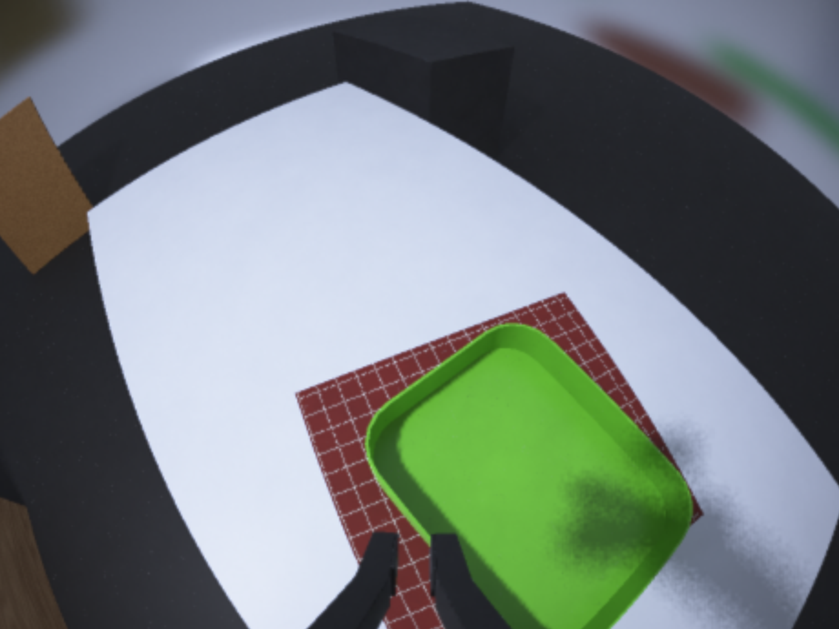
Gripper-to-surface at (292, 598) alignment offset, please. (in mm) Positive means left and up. 115, -183
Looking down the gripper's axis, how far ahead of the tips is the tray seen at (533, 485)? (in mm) 250
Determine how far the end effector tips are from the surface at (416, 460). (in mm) 273
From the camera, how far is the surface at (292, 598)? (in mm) 314
